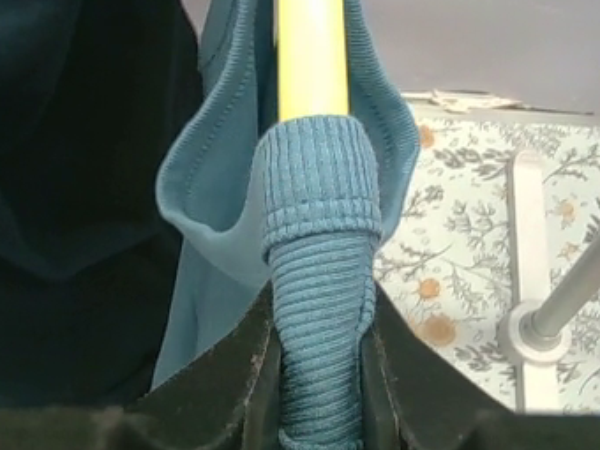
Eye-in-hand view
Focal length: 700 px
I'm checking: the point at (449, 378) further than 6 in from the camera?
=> No
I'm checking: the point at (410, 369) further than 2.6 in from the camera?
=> Yes
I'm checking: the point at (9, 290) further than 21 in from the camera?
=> No
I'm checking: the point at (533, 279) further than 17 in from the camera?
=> Yes
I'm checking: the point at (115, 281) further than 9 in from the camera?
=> Yes
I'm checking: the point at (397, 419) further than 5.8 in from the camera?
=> No
